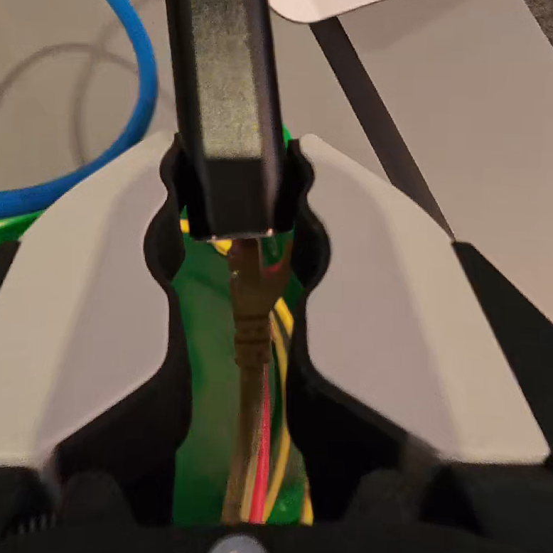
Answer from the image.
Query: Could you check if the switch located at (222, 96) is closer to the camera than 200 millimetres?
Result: yes
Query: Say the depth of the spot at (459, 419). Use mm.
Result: 72
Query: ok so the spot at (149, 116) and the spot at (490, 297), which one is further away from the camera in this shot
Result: spot at (149, 116)
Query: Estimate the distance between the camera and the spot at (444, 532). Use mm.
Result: 59
